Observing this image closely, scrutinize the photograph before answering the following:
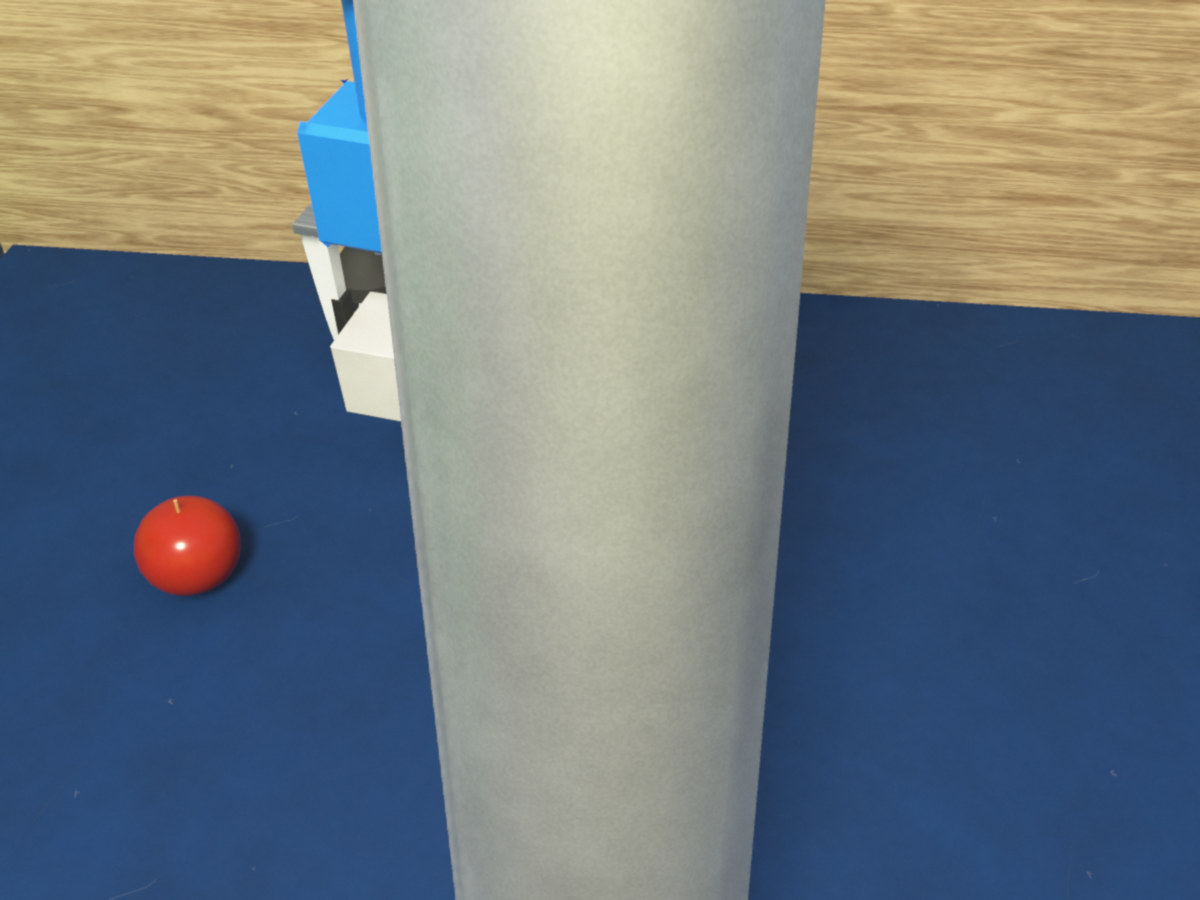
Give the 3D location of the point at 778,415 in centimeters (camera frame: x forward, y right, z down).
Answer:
(20.7, 3.1, -0.6)

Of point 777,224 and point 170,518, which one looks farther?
point 170,518

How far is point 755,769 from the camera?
0.842ft

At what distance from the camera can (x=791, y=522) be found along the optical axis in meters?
0.892

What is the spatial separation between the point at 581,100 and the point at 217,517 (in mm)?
697

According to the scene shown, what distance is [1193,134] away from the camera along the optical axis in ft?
3.308

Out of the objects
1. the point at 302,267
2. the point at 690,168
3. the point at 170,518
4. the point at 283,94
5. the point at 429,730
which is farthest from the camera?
the point at 302,267

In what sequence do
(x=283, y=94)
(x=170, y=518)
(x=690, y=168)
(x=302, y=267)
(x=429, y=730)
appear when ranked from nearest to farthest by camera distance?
(x=690, y=168) → (x=429, y=730) → (x=170, y=518) → (x=283, y=94) → (x=302, y=267)

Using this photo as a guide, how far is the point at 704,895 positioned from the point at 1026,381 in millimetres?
871

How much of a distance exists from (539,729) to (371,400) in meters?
0.405

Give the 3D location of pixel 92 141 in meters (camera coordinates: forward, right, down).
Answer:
(1.089, -0.470, -0.286)

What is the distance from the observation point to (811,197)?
1072mm

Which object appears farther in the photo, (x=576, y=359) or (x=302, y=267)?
(x=302, y=267)

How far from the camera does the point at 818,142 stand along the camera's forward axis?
1.038 metres

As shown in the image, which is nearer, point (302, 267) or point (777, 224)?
point (777, 224)

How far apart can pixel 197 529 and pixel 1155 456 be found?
74.7cm

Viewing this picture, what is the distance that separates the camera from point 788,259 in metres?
0.191

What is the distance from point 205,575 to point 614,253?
68.4cm

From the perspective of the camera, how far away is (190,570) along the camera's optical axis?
0.782m

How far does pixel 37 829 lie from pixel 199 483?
300 millimetres

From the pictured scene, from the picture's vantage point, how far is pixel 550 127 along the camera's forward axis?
16.0cm

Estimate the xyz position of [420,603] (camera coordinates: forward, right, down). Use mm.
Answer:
(820, -125, 107)

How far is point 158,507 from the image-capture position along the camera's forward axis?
799mm
